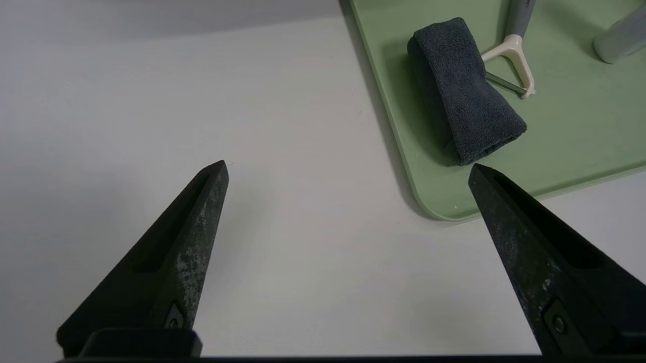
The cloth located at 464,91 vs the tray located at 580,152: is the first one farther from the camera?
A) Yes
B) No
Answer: B
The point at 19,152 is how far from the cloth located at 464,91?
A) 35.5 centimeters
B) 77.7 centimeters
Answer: A
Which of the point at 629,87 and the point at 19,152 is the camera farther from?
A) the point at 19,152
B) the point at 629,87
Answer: B
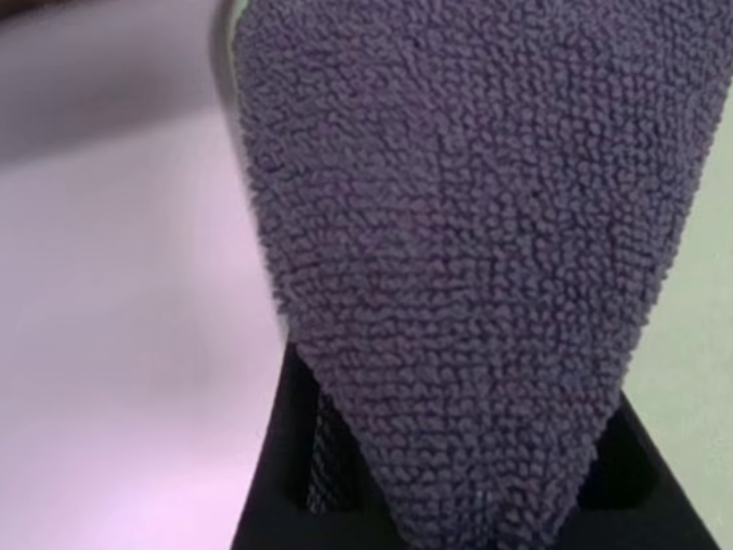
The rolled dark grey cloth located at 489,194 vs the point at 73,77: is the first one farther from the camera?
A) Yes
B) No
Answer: B
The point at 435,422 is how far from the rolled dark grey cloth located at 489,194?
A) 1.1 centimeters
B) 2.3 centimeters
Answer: B
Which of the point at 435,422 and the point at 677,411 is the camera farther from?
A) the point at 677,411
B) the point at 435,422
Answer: A
